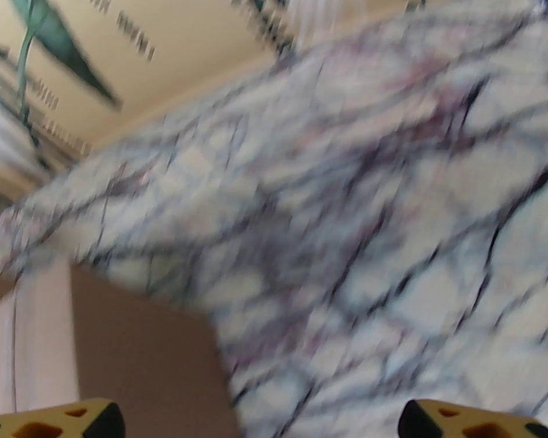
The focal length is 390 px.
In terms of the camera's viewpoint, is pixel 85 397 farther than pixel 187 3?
No

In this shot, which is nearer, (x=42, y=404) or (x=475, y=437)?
(x=475, y=437)

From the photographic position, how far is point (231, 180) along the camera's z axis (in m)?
0.432

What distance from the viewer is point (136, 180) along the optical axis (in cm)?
51.0

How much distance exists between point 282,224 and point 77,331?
8.74 inches

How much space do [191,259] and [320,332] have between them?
0.164 meters

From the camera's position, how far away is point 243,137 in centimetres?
45.5

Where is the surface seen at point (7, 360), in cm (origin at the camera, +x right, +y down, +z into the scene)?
(-19.4, 10.7, 21.9)

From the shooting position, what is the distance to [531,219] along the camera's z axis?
0.269 metres

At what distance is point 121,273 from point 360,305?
28.8 centimetres

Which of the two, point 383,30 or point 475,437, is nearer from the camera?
point 475,437

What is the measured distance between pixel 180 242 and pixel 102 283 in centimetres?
17.8

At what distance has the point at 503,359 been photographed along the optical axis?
235 mm

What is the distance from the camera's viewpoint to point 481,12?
15.12 inches

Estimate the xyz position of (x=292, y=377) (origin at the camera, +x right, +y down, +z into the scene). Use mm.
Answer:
(16, 131, 303)

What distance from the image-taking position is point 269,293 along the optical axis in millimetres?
349

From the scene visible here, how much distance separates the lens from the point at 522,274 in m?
0.255

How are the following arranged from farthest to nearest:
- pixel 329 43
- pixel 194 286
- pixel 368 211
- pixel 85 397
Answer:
pixel 329 43
pixel 194 286
pixel 368 211
pixel 85 397

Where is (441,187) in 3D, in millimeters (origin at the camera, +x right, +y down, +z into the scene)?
(148, -27, 320)

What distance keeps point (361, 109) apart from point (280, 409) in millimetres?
307

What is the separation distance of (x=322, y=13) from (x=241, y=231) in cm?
31.3

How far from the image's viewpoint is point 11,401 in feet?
0.654

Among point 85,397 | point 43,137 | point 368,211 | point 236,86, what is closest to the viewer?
point 85,397
